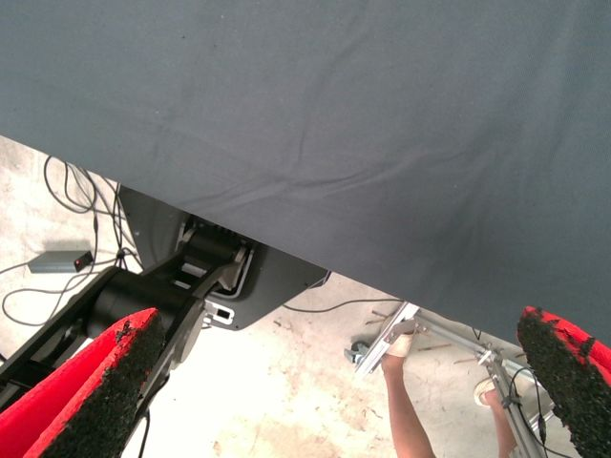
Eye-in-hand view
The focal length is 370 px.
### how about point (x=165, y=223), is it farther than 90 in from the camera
no

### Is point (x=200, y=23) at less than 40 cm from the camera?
yes

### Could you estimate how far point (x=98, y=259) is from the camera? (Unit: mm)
Close to 1268 mm.

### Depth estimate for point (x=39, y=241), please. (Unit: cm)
Its depth is about 126.2 cm.

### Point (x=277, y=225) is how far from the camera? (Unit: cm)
Roughly 29.7 cm.

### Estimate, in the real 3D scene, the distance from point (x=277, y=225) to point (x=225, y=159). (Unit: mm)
Best guess: 65 mm.

